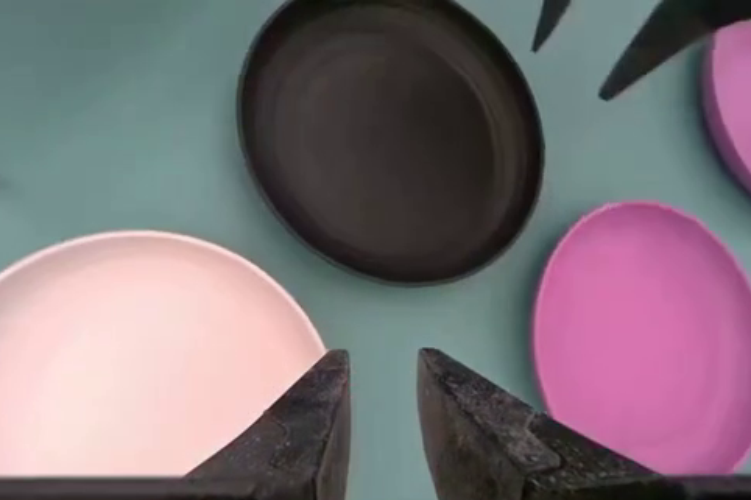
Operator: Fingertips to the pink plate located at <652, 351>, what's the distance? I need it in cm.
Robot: 31.4 centimetres from the fingertips.
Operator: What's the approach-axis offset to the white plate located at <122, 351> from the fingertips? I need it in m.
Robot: 0.128 metres in the pointing direction.
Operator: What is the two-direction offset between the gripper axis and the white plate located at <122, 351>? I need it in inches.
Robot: Move 4.7 inches to the left and 2.4 inches down.
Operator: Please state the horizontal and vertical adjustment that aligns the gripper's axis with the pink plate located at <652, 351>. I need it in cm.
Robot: The in-plane displacement from the gripper axis to the pink plate located at <652, 351> amounts to 20.5 centimetres to the right and 10.5 centimetres down.
